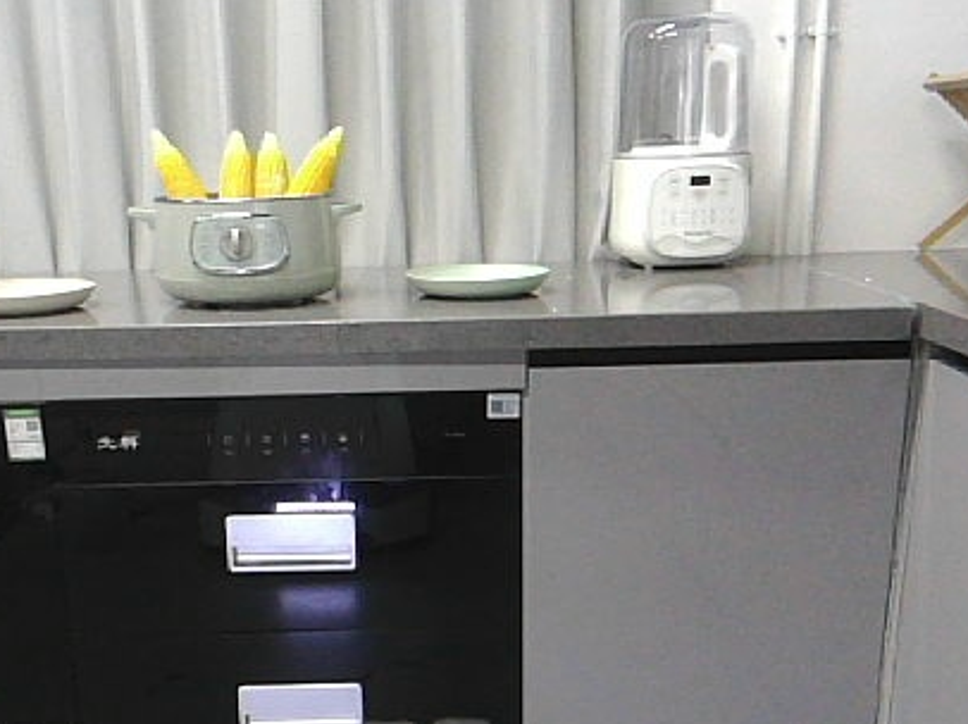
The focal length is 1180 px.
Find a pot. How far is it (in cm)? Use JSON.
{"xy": [261, 251], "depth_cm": 146.2}
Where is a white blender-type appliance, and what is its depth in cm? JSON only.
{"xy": [678, 210], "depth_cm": 175.9}
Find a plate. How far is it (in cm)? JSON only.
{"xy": [27, 294], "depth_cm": 148.6}
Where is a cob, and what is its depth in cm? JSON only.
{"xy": [180, 179], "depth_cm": 155.2}
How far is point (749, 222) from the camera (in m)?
1.781
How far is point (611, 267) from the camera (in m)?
1.859
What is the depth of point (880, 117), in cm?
191.6
